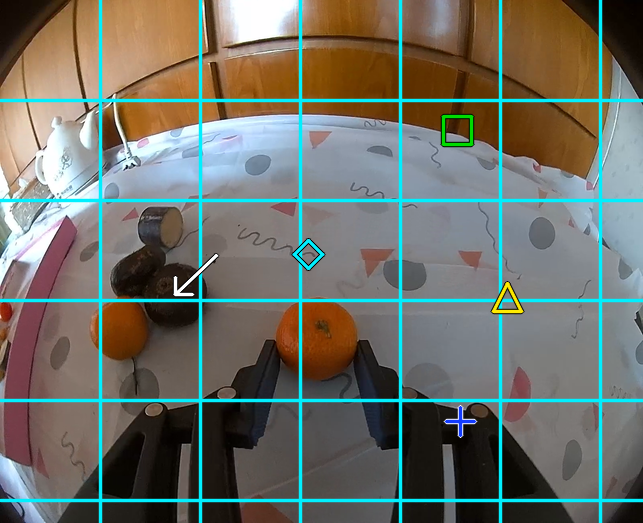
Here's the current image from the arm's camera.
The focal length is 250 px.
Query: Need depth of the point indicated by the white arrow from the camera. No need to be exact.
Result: 13 centimetres
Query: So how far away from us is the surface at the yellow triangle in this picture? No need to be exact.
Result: 15 centimetres
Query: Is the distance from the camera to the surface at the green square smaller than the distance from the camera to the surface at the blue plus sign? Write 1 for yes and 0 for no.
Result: 0
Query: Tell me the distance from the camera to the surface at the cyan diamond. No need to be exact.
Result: 17 centimetres
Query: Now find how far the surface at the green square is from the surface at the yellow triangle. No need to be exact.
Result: 32 centimetres
